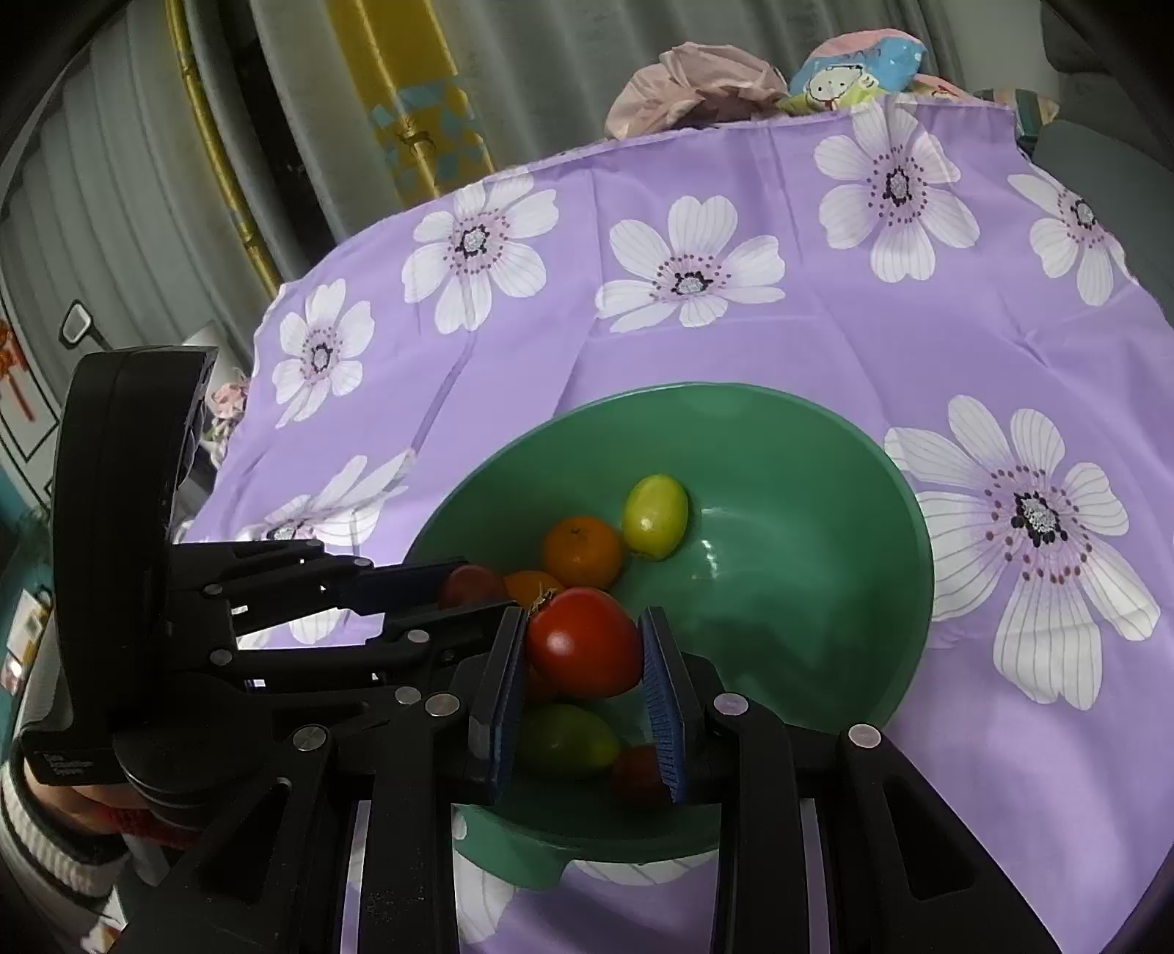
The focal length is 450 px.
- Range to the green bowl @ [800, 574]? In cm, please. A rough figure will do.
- 20 centimetres
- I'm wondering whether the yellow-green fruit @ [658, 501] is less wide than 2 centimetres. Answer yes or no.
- No
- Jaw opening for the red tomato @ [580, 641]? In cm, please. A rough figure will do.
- 3 centimetres
